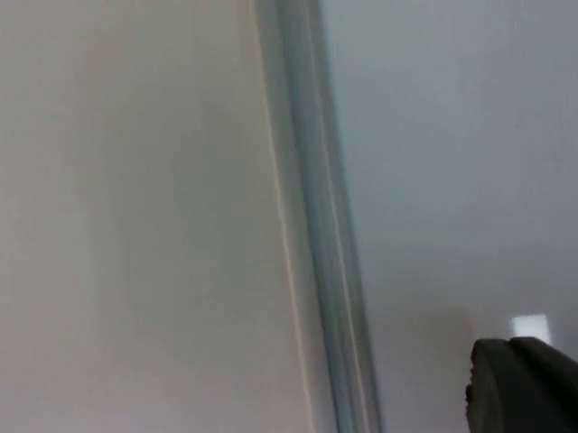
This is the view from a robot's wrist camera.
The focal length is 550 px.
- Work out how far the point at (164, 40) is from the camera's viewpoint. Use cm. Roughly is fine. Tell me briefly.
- Around 15 centimeters.
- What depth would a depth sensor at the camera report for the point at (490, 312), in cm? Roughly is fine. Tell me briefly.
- Looks like 15 centimeters.
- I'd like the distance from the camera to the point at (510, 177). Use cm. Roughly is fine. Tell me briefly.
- Depth: 15 centimeters.
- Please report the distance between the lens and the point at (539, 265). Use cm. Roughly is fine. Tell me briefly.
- Somewhere near 15 centimeters.
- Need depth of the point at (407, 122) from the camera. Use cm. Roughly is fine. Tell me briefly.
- Roughly 15 centimeters from the viewpoint.
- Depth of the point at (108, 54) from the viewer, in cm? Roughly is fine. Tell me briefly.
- Approximately 15 centimeters.
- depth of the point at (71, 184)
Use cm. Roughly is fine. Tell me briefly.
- 15 centimeters from the camera.
